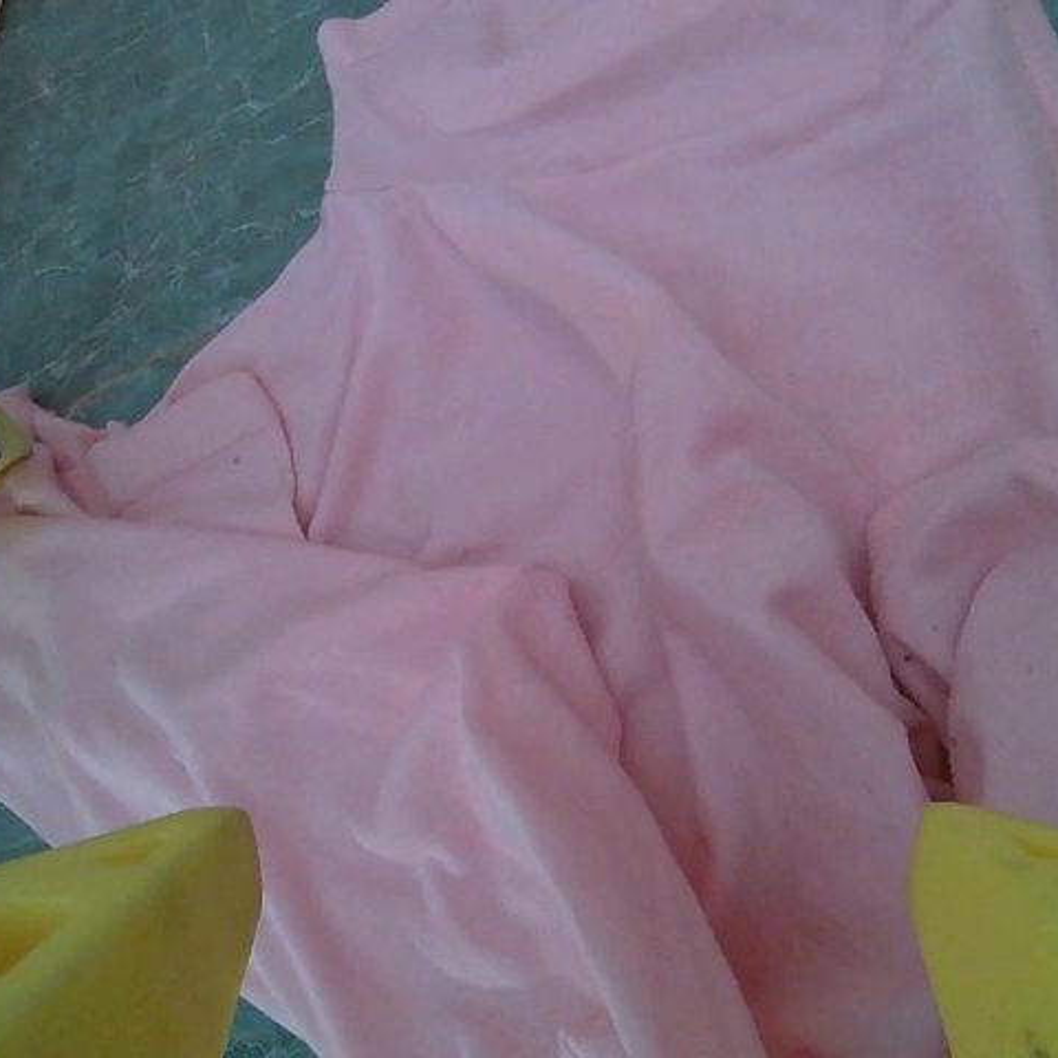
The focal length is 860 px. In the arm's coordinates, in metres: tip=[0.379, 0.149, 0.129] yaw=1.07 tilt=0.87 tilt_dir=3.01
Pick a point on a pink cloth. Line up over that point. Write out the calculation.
Pink cloth: pixel (735, 450)
Where the gripper would land: (772, 834)
Gap right in the image: about -0.003 m
Gap up in the image: about 0.089 m
Image right, in the arm's axes = (cos(yaw), sin(yaw)) = (cos(1.07), sin(1.07)) = (0.480, 0.877)
Image up, in the arm's axes = (-sin(yaw), cos(yaw)) = (-0.877, 0.480)
Move = gap right * image right + gap up * image up = -0.003 * (0.480, 0.877) + 0.089 * (-0.877, 0.480) = (-0.079, 0.040) m
Target = tip + move = (0.379, 0.149) + (-0.079, 0.040) = (0.300, 0.189) m
Length of the move = sqrt((-0.079)^2 + 0.040^2) = 0.089 m
Lined up before moving (within 0.02 m)? 0.089 >= 0.02, so no
